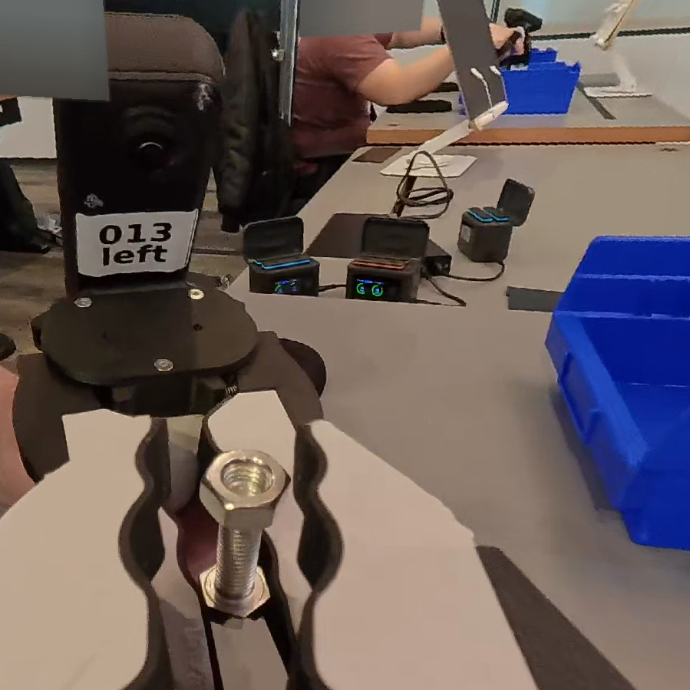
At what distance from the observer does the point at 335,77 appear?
212.8 centimetres

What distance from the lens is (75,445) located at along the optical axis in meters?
0.16

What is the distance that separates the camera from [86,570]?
7.6 centimetres

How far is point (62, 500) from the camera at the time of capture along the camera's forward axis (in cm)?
8.9

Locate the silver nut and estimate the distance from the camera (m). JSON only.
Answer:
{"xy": [244, 490], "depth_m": 0.124}

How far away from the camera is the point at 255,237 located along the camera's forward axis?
2.501 ft

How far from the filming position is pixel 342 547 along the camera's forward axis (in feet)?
0.29

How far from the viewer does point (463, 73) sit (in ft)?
4.45

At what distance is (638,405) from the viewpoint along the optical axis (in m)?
0.48

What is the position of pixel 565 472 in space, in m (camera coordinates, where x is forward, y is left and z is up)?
(0.399, -0.128, -0.085)
